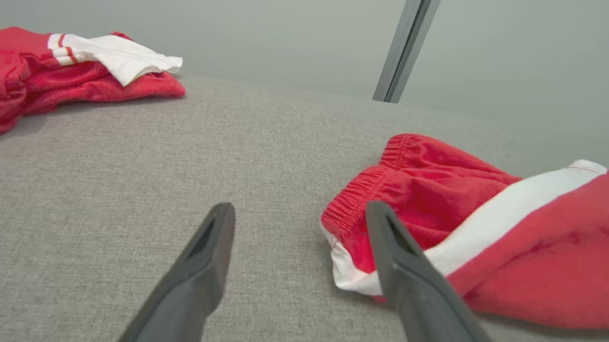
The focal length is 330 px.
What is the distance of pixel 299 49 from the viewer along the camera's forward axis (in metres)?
0.672

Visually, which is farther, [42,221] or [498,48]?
[498,48]

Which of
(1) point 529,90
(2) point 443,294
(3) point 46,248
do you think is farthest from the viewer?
(1) point 529,90

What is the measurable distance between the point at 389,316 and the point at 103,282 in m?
0.148

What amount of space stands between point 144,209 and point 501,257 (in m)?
0.201

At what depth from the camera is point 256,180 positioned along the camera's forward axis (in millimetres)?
240

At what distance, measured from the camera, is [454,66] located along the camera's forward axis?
0.723 meters

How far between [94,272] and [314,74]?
61.1 centimetres

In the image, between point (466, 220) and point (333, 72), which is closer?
point (466, 220)

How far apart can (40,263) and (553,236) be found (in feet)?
0.883

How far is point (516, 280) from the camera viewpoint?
0.174 metres

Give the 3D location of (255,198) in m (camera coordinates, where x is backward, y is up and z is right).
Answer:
(-0.225, -0.019, -0.033)

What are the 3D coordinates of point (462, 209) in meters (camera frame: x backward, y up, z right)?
(-0.178, -0.021, 0.086)

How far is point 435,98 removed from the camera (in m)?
0.768

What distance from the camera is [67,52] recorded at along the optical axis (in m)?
0.261

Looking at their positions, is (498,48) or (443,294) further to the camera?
(498,48)

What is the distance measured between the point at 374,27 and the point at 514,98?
1.281ft

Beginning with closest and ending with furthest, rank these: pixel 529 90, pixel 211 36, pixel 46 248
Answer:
pixel 46 248 < pixel 211 36 < pixel 529 90

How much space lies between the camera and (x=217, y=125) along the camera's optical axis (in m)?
0.296

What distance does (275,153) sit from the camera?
272 mm

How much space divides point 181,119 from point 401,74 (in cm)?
56.5

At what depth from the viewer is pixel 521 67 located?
2.390ft

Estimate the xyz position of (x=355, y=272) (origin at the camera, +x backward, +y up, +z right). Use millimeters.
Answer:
(-170, -53, 27)
